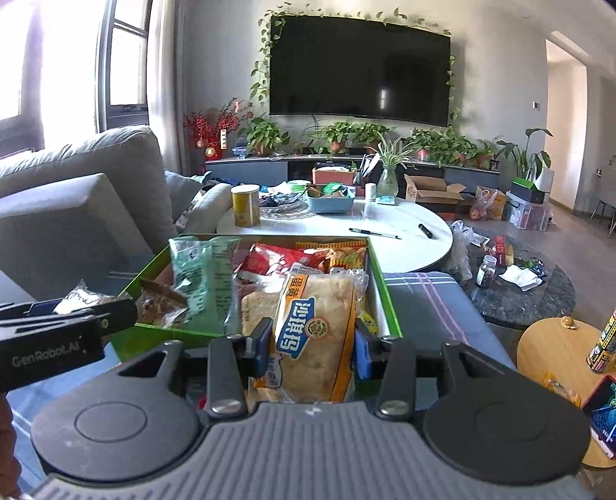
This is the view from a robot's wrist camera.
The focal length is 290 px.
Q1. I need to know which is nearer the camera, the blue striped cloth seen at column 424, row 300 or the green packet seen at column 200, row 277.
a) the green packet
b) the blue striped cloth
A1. a)

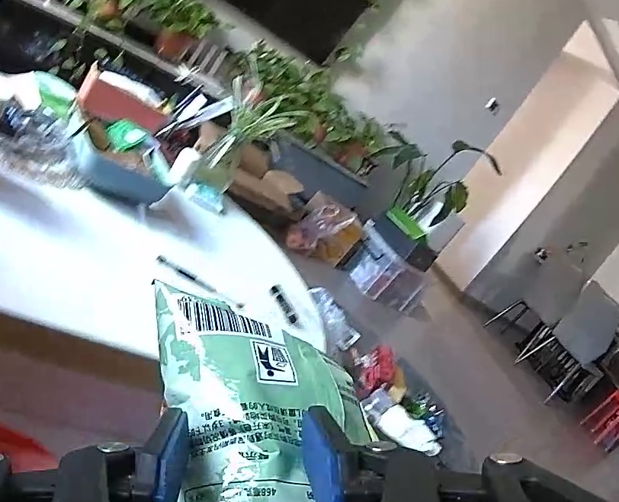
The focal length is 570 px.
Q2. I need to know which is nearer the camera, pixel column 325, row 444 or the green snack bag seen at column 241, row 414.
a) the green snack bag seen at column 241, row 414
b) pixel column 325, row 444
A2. b)

